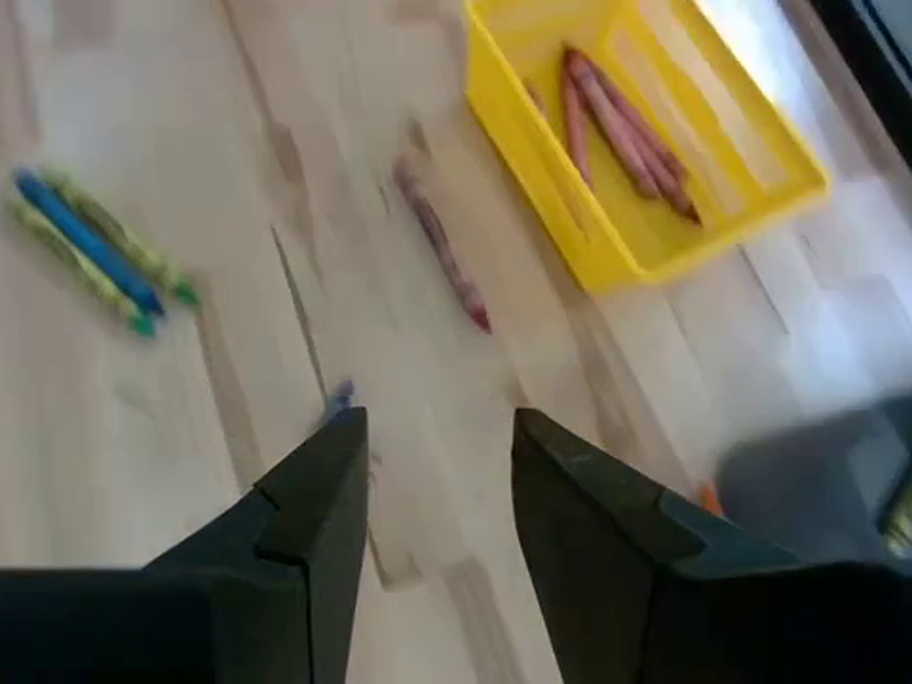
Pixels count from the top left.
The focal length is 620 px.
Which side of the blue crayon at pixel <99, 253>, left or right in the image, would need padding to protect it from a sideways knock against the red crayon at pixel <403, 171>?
right
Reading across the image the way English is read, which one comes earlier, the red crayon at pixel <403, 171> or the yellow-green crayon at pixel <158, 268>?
the yellow-green crayon
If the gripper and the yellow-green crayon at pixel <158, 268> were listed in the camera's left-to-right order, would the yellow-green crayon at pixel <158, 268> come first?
yes
